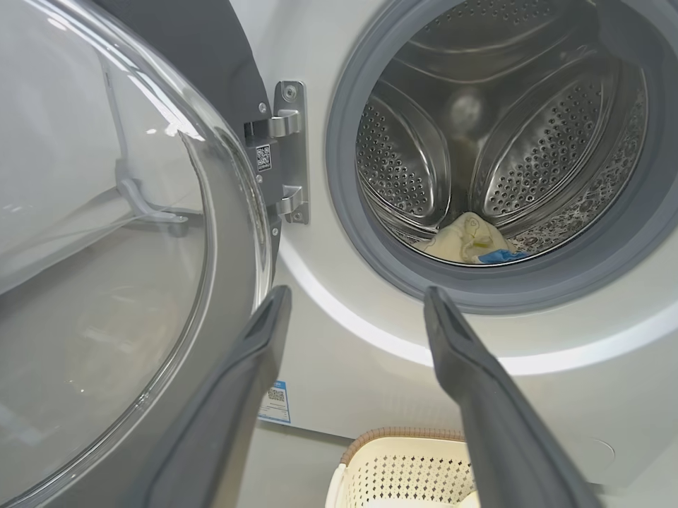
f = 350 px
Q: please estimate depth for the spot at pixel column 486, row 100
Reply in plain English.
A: In camera coordinates, the spot at pixel column 486, row 100 has a depth of 58.2 cm.
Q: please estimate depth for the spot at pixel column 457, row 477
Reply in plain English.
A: In camera coordinates, the spot at pixel column 457, row 477 has a depth of 44.9 cm.
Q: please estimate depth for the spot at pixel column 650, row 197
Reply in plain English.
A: In camera coordinates, the spot at pixel column 650, row 197 has a depth of 30.5 cm.
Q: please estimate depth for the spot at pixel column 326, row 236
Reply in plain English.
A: In camera coordinates, the spot at pixel column 326, row 236 has a depth of 34.8 cm.
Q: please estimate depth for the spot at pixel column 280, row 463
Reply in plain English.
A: In camera coordinates, the spot at pixel column 280, row 463 has a depth of 53.3 cm.
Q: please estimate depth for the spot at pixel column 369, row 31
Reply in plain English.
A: In camera coordinates, the spot at pixel column 369, row 31 has a depth of 26.4 cm.
